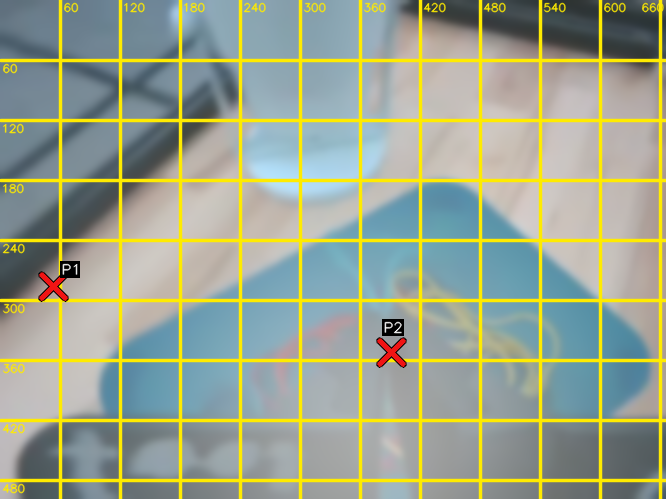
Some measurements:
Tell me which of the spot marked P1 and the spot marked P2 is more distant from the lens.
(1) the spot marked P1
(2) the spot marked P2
1

